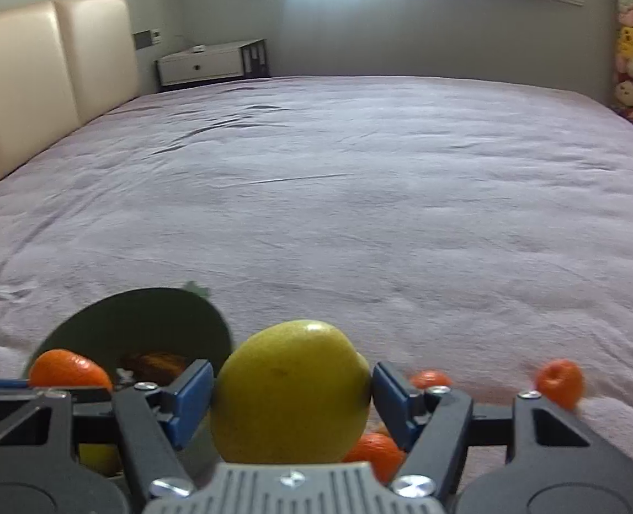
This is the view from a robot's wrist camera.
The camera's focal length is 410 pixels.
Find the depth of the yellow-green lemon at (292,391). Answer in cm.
11.9 cm
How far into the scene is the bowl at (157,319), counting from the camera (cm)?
35.3 cm
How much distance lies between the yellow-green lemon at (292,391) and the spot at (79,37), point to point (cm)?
159.4 cm
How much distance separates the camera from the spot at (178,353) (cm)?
35.3 cm
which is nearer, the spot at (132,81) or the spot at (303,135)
the spot at (303,135)
